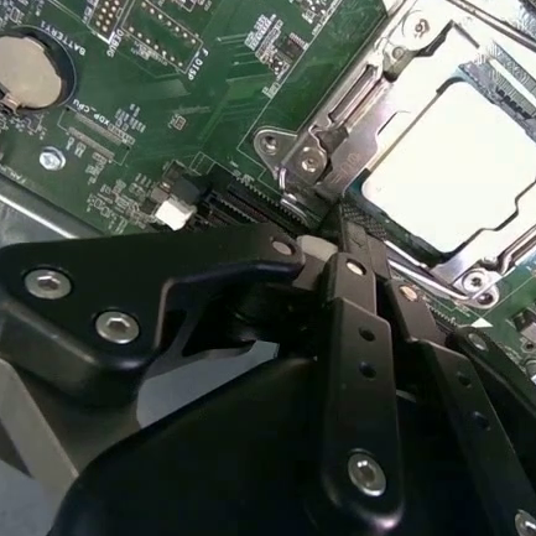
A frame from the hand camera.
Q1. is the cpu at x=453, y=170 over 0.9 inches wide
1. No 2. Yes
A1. 2.

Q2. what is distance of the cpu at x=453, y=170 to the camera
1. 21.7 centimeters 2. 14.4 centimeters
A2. 2.

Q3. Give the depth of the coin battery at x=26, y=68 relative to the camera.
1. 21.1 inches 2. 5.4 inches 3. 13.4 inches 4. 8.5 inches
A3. 2.

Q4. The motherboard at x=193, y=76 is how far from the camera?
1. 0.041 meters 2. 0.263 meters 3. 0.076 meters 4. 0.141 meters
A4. 4.

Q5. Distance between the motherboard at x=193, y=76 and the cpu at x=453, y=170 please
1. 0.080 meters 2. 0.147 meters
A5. 1.

